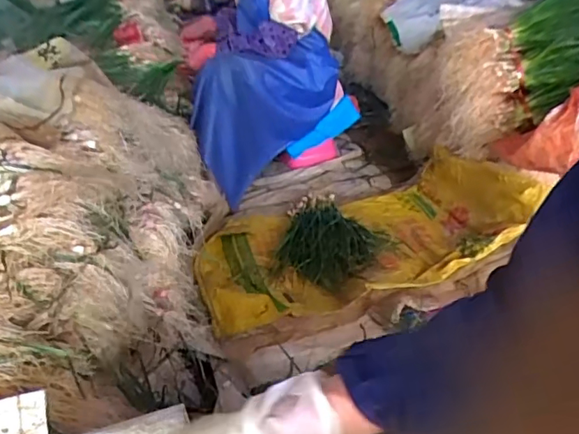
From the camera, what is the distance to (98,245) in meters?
0.744

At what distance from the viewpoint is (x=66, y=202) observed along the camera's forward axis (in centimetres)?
73.0

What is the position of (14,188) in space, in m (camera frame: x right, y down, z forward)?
(-0.362, -0.038, 0.700)

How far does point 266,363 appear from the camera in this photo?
108.2 cm

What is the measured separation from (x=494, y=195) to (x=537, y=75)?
0.431 m

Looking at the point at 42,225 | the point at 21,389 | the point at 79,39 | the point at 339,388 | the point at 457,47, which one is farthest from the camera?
the point at 79,39

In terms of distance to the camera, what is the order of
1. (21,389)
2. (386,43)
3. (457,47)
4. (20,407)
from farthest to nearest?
1. (386,43)
2. (457,47)
3. (21,389)
4. (20,407)

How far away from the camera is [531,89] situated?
1.557 meters

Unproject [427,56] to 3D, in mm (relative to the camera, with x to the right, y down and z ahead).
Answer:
(562, -656, 2166)

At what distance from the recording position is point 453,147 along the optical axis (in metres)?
1.645

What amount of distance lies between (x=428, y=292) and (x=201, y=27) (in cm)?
108.0

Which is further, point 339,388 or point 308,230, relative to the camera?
point 308,230

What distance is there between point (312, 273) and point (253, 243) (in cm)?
19.8

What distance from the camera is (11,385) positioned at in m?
0.578

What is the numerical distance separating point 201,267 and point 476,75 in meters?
1.003

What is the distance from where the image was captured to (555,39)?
4.908 feet

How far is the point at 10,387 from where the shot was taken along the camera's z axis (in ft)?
1.890

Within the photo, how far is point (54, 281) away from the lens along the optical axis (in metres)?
0.696

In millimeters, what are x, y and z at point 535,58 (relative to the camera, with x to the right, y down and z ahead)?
(725, -466, 1565)

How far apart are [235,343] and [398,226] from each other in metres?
0.644

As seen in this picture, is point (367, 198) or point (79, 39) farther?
point (79, 39)

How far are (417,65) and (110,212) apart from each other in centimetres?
171.0
